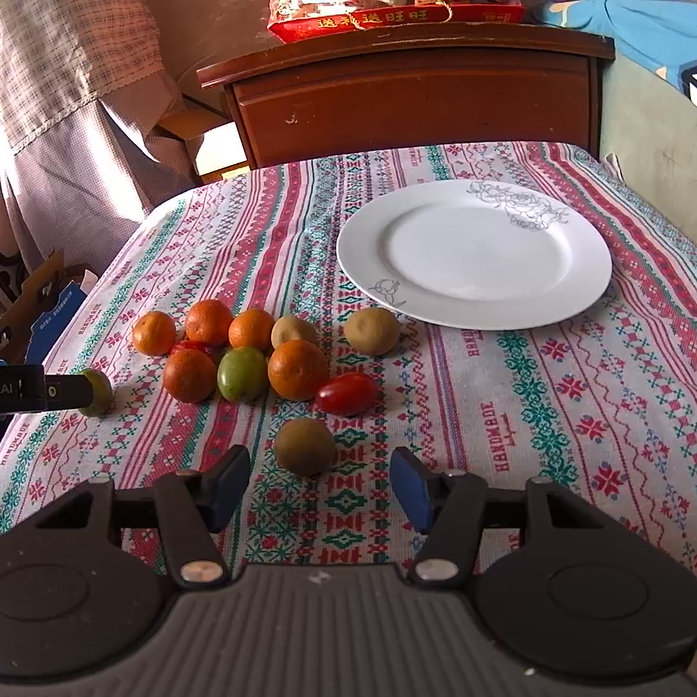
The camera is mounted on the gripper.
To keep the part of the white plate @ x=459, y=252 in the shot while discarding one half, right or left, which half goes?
left
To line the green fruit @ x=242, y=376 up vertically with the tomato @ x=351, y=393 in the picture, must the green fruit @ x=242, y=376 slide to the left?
no
